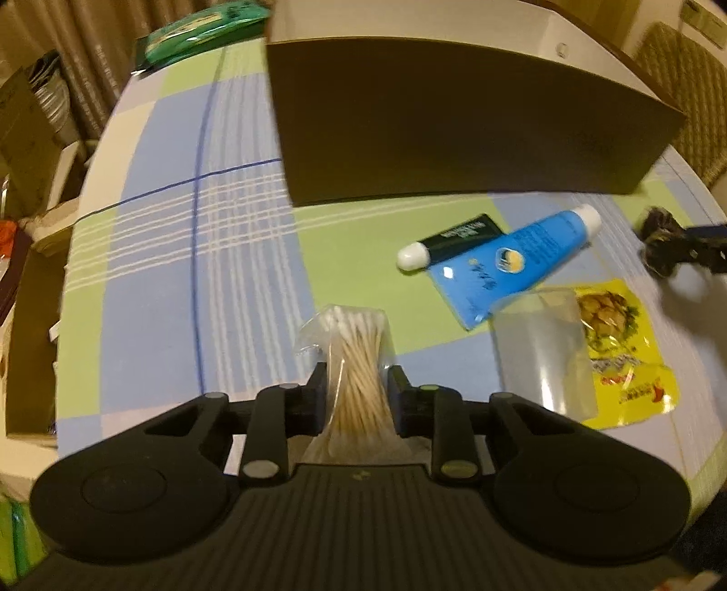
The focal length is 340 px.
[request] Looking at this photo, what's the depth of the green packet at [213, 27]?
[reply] around 12.5 inches
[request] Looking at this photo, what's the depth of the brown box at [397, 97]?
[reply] around 6.0 inches
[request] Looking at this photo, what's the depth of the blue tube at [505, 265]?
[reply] around 7.5 inches
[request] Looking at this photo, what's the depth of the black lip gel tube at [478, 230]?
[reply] around 8.1 inches
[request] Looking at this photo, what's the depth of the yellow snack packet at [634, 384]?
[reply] around 5.8 inches
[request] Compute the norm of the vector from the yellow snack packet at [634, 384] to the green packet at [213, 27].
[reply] around 22.5 inches
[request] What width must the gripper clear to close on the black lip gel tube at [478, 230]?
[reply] around 0.7 inches
